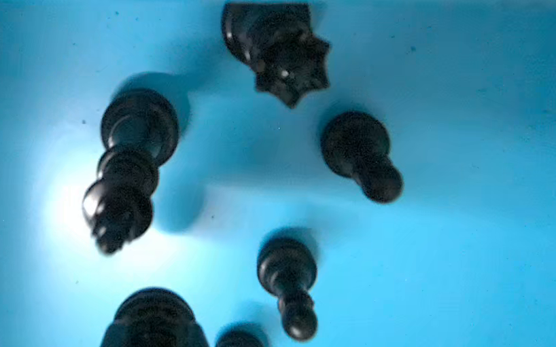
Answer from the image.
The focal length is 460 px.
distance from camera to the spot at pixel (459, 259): 143 mm
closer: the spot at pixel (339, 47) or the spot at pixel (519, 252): the spot at pixel (339, 47)
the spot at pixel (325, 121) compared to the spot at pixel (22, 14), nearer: the spot at pixel (22, 14)
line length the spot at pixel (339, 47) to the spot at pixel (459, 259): 64 mm
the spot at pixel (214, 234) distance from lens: 131 mm
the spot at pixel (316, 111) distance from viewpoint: 120 mm
